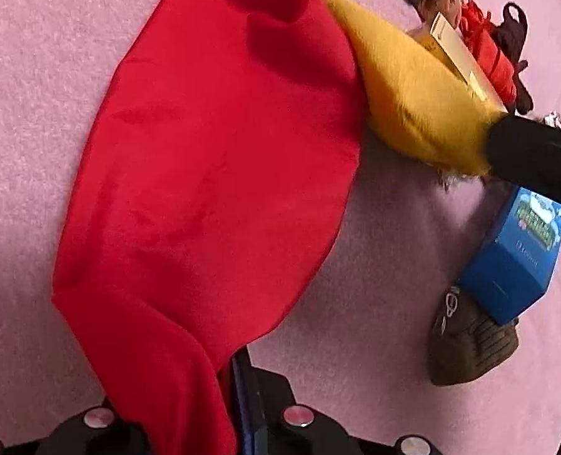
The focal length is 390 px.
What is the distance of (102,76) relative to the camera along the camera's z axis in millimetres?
117

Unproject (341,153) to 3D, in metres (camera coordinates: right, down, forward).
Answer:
(0.024, -0.028, 0.143)

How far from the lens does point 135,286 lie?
9.3 cm

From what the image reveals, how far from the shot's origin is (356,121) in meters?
0.145

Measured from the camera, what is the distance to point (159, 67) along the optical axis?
0.394 feet

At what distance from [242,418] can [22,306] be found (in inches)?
2.99

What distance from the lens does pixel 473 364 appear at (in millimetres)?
185

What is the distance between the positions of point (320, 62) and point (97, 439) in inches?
5.41

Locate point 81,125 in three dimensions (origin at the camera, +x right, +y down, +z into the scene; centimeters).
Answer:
(-6.4, -3.5, 11.2)

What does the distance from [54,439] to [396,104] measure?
0.458ft

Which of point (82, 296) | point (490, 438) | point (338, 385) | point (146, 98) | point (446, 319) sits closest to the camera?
point (82, 296)

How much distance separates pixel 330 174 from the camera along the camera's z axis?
0.140 m

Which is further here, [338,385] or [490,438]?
[490,438]

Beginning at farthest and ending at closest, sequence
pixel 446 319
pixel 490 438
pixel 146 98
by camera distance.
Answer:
1. pixel 490 438
2. pixel 446 319
3. pixel 146 98

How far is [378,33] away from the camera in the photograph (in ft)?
0.439

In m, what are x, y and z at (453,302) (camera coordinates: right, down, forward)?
(0.100, 0.040, 0.201)

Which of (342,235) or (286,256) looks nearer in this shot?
(286,256)

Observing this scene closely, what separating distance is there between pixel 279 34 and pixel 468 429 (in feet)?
0.842

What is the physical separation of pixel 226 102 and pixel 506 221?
0.169 metres

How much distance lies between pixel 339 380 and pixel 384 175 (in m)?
0.097

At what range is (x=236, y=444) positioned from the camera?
74 millimetres

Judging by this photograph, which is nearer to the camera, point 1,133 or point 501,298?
point 1,133

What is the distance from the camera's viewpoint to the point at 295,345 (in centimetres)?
14.6
